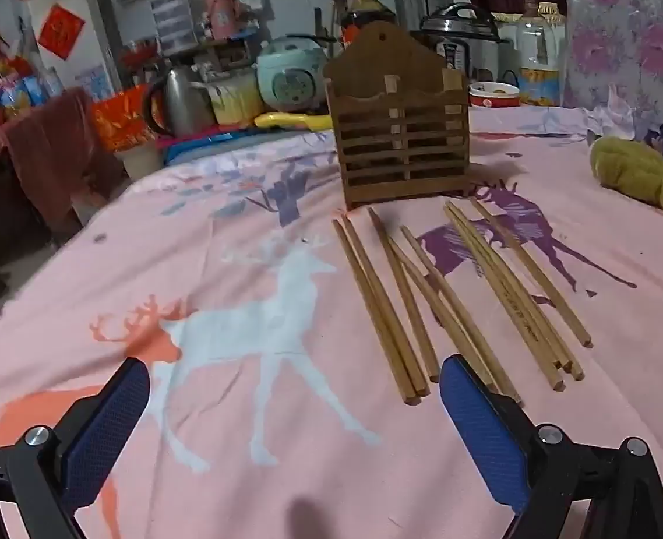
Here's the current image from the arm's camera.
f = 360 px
Prompt: Distance of the surface at (143,20) from the lens?
Response: I'd estimate 70.0 inches.

Prompt: 8 inches: is the surface at (154,258) farther than that from the camera? Return a boolean.
Response: True

Prompt: whats closer to the camera the surface at (456,95) or the surface at (292,81)
Response: Closer: the surface at (456,95)

